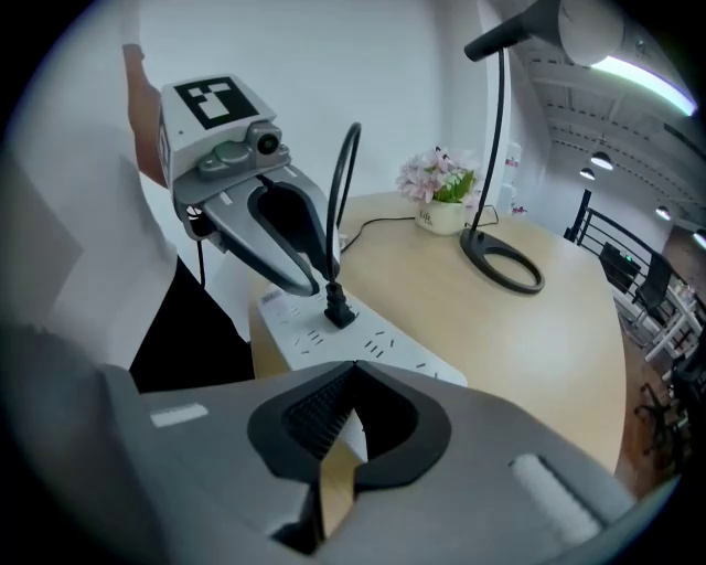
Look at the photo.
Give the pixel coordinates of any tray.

Not in view.

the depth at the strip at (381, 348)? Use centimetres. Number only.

12.8

